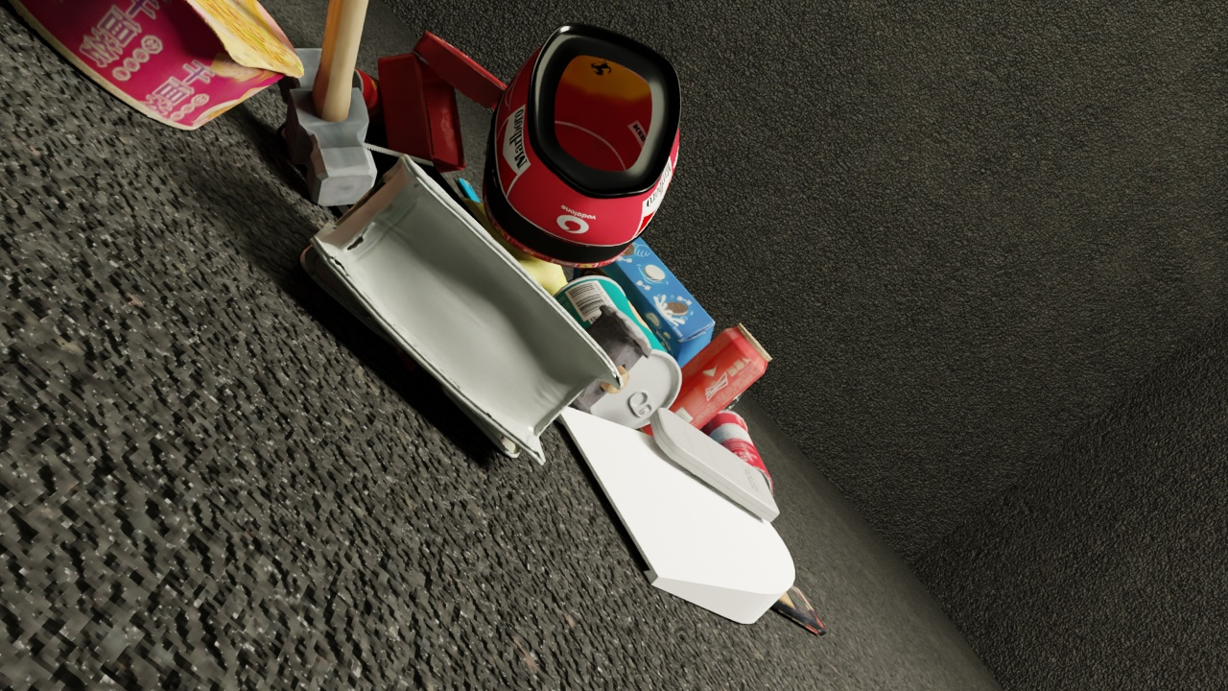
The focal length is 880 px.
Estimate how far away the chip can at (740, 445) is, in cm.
123.3
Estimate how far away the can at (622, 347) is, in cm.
92.6
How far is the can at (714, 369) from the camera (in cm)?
100.0
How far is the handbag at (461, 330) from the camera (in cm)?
57.5
